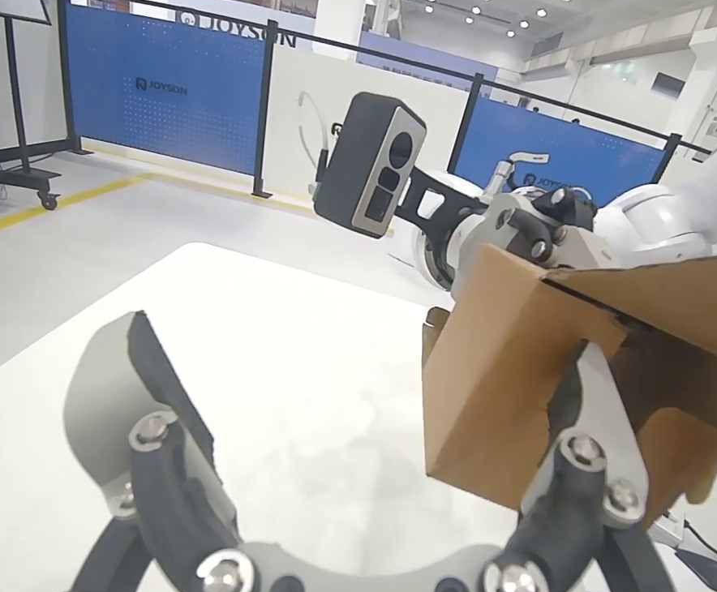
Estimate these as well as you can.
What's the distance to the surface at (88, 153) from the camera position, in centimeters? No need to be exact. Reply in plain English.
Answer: The surface at (88, 153) appears at a camera distance of 324 cm.
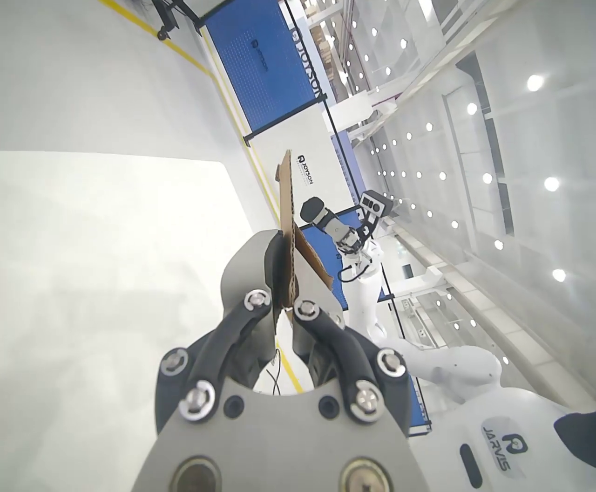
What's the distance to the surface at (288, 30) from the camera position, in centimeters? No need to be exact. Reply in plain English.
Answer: The surface at (288, 30) appears at a camera distance of 250 cm.
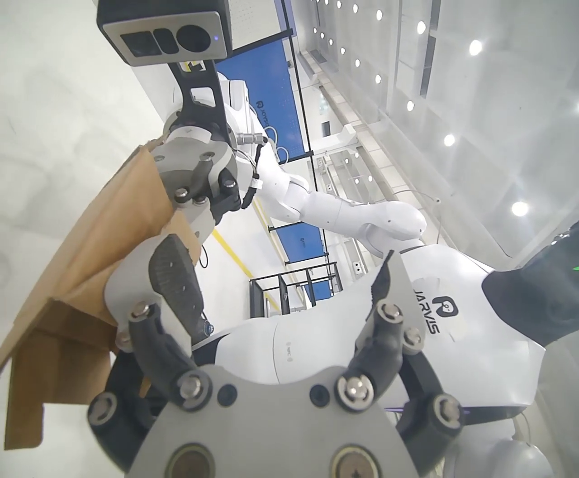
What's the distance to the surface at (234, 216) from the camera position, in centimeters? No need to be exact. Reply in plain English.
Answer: The surface at (234, 216) appears at a camera distance of 277 cm.
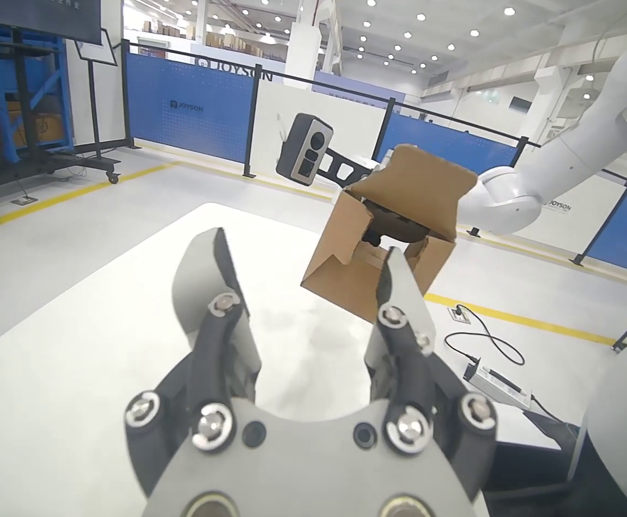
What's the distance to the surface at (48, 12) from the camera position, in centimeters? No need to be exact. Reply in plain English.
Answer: The surface at (48, 12) appears at a camera distance of 129 cm.
